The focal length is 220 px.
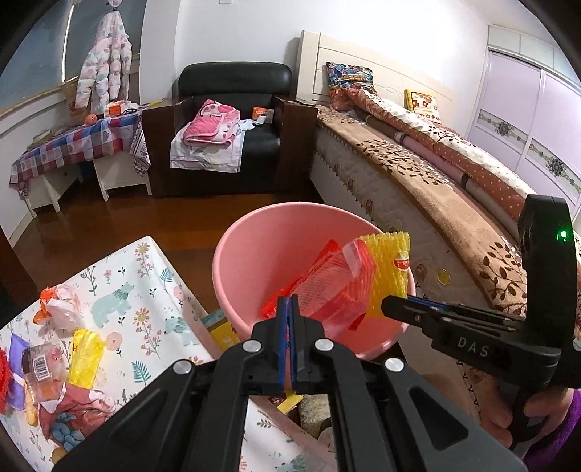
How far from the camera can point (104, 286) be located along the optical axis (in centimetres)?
20.1

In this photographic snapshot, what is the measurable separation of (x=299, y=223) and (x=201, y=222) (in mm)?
867

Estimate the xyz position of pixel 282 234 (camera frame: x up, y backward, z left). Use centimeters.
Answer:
(1.8, -32.9, 1.0)

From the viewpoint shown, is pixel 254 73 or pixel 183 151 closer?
pixel 183 151

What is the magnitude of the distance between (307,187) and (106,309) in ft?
4.15

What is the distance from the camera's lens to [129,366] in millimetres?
151

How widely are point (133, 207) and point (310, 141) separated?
109.2 cm

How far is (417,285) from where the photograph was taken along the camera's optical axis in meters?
0.53

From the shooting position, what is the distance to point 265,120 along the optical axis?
1.20 meters

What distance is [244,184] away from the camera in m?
1.20

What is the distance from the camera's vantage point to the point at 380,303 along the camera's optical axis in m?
0.17

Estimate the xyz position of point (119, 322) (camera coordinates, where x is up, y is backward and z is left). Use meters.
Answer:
(-0.081, -0.180, 0.183)

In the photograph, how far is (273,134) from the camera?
110.3 centimetres

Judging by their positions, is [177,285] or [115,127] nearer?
[177,285]

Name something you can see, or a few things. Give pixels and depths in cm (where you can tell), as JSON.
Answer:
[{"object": "checked cloth", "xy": [73, 144]}, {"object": "bed", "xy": [418, 175], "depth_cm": 57.9}, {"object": "pale quilted jacket", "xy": [104, 73]}, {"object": "pink folded cloth", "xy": [212, 125], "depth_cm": 95.7}, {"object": "floor", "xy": [120, 218], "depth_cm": 101.5}, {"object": "black armchair", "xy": [232, 119], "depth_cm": 106.5}]

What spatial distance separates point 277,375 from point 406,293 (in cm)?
14.5

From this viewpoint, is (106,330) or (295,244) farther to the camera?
(295,244)

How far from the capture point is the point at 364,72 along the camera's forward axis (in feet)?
4.08
